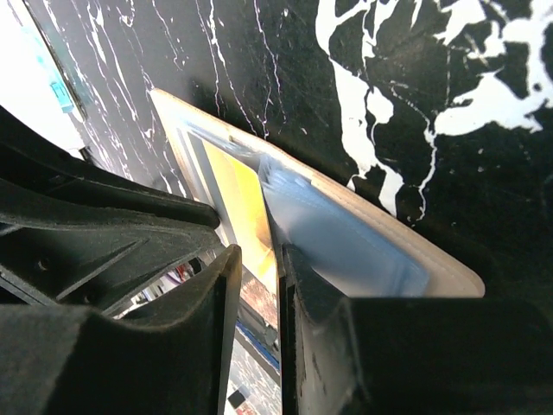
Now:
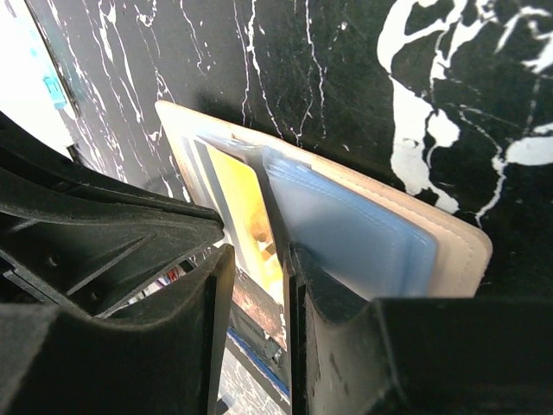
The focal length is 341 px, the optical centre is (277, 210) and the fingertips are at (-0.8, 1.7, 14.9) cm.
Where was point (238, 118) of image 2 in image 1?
[214, 109]
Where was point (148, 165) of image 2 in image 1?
[147, 162]
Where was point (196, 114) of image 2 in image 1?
[188, 107]
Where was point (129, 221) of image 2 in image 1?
[118, 227]
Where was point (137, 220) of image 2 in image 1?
[127, 226]
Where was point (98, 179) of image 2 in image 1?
[94, 173]
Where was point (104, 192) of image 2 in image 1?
[99, 186]
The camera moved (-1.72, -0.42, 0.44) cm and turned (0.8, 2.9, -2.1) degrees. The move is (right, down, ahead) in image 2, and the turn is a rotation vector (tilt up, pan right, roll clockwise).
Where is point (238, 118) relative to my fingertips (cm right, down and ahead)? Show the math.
Same point in image 1: (214, 109)
Lens distortion: small
Without the rotation = (214, 109) rotated by (-0.8, -2.9, 2.1) degrees = (200, 111)
Disparity in x = 200 - 238 = -38 px
Pixels from centre = 200 - 277 = -77 px
Depth = (focal length × move right - pixels from centre × move ahead) / disparity = (341 × (-1.72) - (-77) × 0.44) / (-38) = (-586.52 - (-33.88)) / (-38) = -552.64 / (-38) = 14.5 cm
Right of the camera = (x - centre x) × depth / focal length = (238 - 277) × 14.5 / 341 = -1.7 cm
Down from the camera = (y - centre y) × depth / focal length = (118 - 210) × 14.5 / 341 = -3.9 cm
From the fingertips = (right, down, depth) - fingertips = (-1.7, -3.9, 14.5) - (-0.8, 1.7, 14.9) = (-0.9, -5.6, -0.4) cm
Is that point where the fingertips would close? no
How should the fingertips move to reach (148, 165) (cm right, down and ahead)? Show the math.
Same point in image 1: (147, 162)
Lens distortion: small
Without the rotation = (147, 162) rotated by (-0.8, -2.9, 2.1) degrees = (129, 161)
Disparity in x = 129 - 148 = -19 px
Pixels from centre = 129 - 277 = -148 px
Depth = (focal length × move right - pixels from centre × move ahead) / disparity = (341 × (-1.72) - (-148) × 0.44) / (-19) = (-586.52 - (-65.12)) / (-19) = -521.4 / (-19) = 27.4 cm
Right of the camera = (x - centre x) × depth / focal length = (148 - 277) × 27.4 / 341 = -10.4 cm
Down from the camera = (y - centre y) × depth / focal length = (165 - 210) × 27.4 / 341 = -3.6 cm
From the fingertips = (right, down, depth) - fingertips = (-10.4, -3.6, 27.4) - (-0.8, 1.7, 14.9) = (-9.6, -5.3, 12.5) cm
Is that point where the fingertips would close? no
